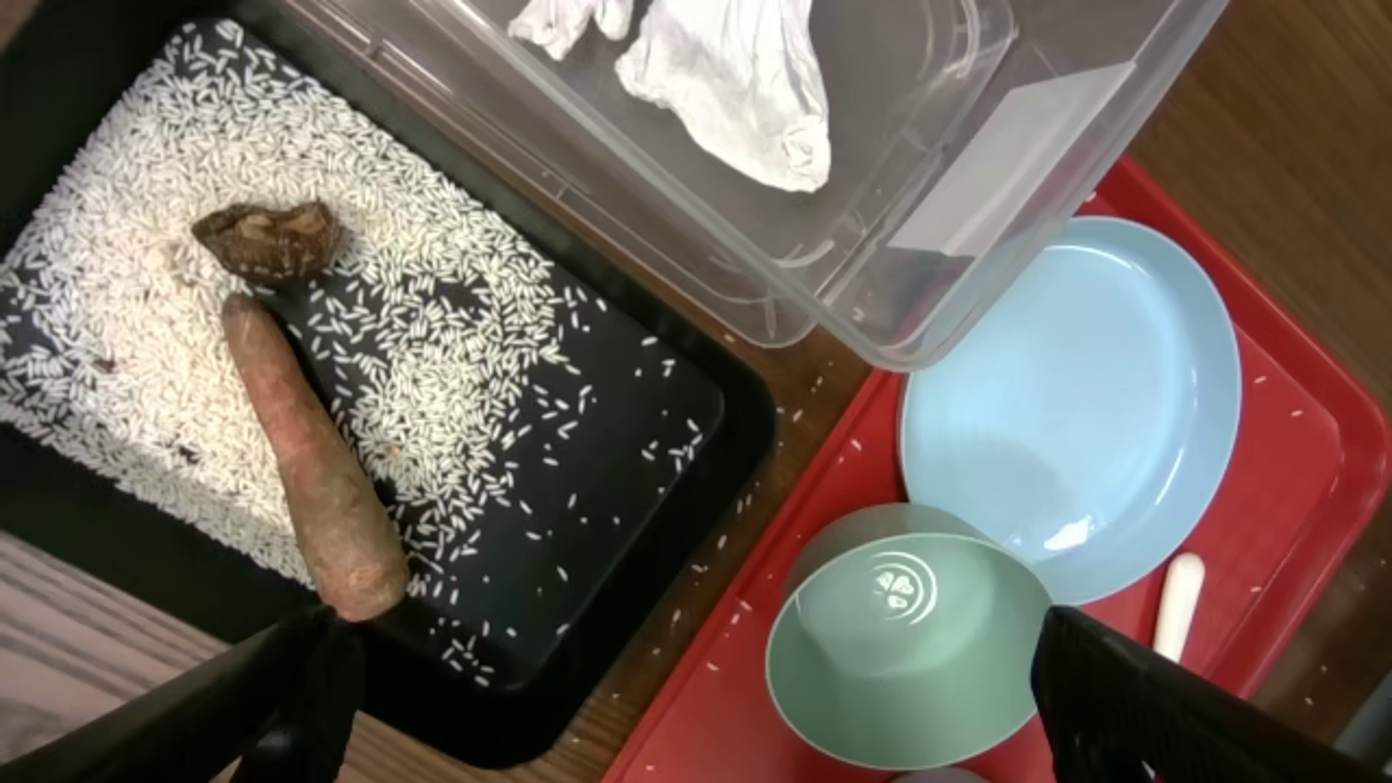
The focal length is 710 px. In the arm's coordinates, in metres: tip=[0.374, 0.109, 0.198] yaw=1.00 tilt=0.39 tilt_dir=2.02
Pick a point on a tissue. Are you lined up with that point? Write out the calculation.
Tissue: pixel (729, 77)
Where the gripper would land: (590, 414)
Error right in the picture ~ 0.051 m
Error up in the picture ~ 0.133 m
Picture right, in the arm's axes = (cos(yaw), sin(yaw)) = (cos(1.00), sin(1.00)) = (0.540, 0.841)
Picture up, in the arm's axes = (-sin(yaw), cos(yaw)) = (-0.841, 0.540)
Move = error right * picture right + error up * picture up = 0.051 * (0.540, 0.841) + 0.133 * (-0.841, 0.540) = (-0.084, 0.115) m
Goal = tip + move = (0.374, 0.109) + (-0.084, 0.115) = (0.290, 0.224) m
Length of the move = sqrt((-0.084)**2 + 0.115**2) = 0.142 m
Lined up (within 0.02 m)? 0.142 >= 0.02, so no
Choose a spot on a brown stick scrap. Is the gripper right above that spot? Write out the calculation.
Brown stick scrap: pixel (316, 466)
Where the gripper would land: (590, 414)
Error right in the picture ~ -0.101 m
Error up in the picture ~ -0.014 m
Picture right, in the arm's axes = (cos(yaw), sin(yaw)) = (cos(1.00), sin(1.00)) = (0.540, 0.841)
Picture up, in the arm's axes = (-sin(yaw), cos(yaw)) = (-0.841, 0.540)
Move = error right * picture right + error up * picture up = -0.101 * (0.540, 0.841) + (-0.014) * (-0.841, 0.540) = (-0.043, -0.093) m
Goal = tip + move = (0.374, 0.109) + (-0.043, -0.093) = (0.331, 0.016) m
Length of the move = sqrt((-0.043)**2 + (-0.093)**2) = 0.102 m
Lined up (within 0.02 m)? 0.102 >= 0.02, so no
